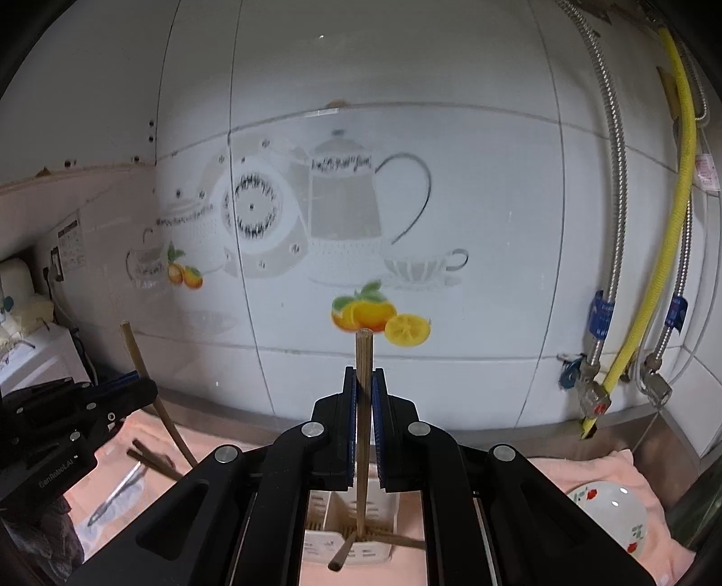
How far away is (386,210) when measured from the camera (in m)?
0.233

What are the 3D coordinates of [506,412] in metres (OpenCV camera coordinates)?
(0.183, 0.131, 0.294)

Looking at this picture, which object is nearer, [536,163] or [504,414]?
[536,163]

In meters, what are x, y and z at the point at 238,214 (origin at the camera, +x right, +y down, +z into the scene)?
(-0.125, -0.095, 0.255)

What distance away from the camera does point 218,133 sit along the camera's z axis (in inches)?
8.80

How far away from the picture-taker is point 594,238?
7.88 inches

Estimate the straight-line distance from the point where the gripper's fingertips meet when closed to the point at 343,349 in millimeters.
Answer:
166

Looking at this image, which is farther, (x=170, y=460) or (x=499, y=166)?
(x=170, y=460)

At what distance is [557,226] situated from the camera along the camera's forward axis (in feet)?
0.680

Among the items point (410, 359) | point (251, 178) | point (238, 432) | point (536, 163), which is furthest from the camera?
point (238, 432)

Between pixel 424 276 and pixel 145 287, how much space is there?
37.8 centimetres

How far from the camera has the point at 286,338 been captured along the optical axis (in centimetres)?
30.2

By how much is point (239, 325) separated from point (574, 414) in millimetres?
459

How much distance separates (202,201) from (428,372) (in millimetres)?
312

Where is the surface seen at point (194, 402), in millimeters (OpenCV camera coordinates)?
(-266, 154, 369)

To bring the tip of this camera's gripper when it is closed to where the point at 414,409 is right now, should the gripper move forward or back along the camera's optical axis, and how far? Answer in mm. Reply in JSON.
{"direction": "back", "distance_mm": 36}

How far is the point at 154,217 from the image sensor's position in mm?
272

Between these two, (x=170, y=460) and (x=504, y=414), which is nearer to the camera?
(x=504, y=414)

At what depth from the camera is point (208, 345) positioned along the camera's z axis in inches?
12.99

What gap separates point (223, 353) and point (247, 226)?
0.565ft

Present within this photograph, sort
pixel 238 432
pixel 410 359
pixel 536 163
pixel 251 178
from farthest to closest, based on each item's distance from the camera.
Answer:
1. pixel 238 432
2. pixel 410 359
3. pixel 251 178
4. pixel 536 163

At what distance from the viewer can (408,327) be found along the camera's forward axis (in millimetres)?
272

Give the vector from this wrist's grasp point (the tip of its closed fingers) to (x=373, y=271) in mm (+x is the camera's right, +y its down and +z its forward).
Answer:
(12, -69, 127)

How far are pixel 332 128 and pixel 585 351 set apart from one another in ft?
1.181

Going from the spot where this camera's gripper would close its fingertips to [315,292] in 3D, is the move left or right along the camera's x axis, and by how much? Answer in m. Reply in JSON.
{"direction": "left", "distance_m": 0.045}

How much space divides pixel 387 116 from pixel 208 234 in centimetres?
22.1

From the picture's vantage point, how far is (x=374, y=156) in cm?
21.6
